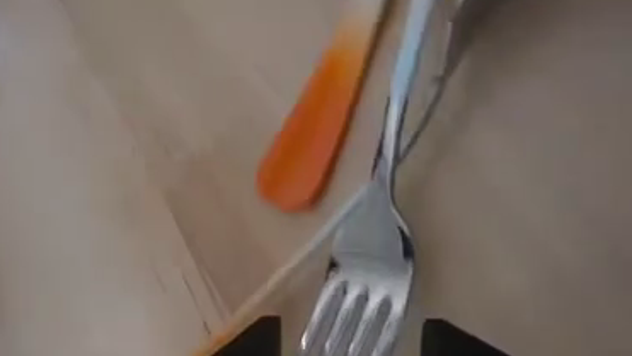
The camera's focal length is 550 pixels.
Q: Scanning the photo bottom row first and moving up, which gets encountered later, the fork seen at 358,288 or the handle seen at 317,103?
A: the handle
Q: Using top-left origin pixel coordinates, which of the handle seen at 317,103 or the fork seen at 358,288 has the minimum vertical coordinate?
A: the handle
